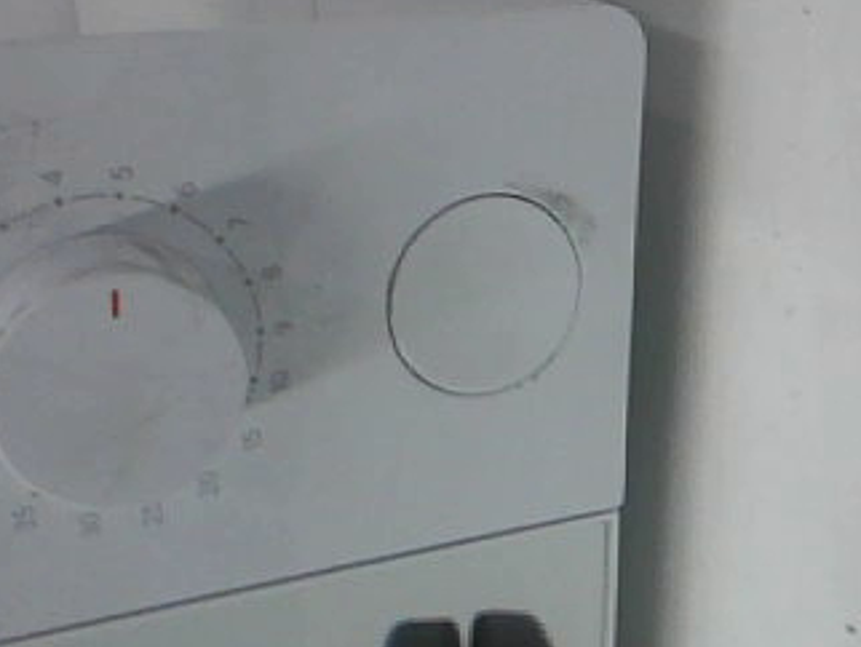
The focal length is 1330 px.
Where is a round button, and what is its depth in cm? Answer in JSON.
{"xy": [490, 292], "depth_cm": 22.1}
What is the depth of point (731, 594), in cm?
23.8
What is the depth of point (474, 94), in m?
0.209
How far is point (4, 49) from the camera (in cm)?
18.1
